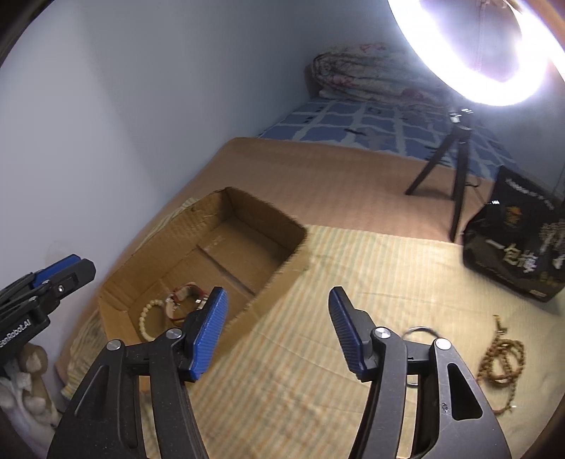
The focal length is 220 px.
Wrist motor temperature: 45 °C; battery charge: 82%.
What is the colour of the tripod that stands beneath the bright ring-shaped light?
The tripod is black.
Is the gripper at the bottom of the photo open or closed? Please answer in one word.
Open
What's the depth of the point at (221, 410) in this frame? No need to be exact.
17 cm
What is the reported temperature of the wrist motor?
45 °C
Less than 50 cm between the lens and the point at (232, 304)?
Yes
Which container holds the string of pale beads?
The string of pale beads is in the open cardboard box.
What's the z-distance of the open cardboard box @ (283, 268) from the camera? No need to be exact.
21 cm
